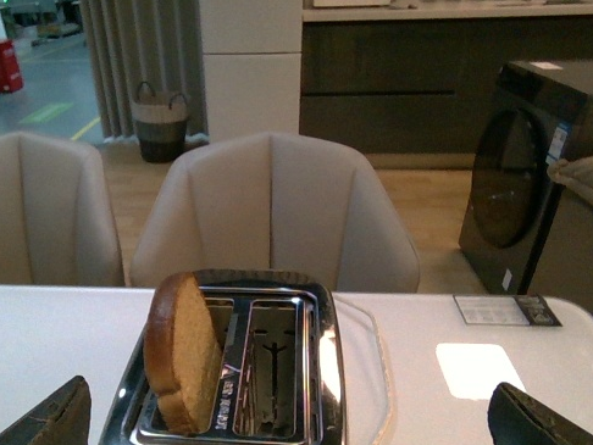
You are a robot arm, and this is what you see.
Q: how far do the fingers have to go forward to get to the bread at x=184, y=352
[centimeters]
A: I'd say 17.8 centimeters.
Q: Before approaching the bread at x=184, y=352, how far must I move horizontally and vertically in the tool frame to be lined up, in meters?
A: It's 0.050 meters left and 0.126 meters down in the gripper's frame.
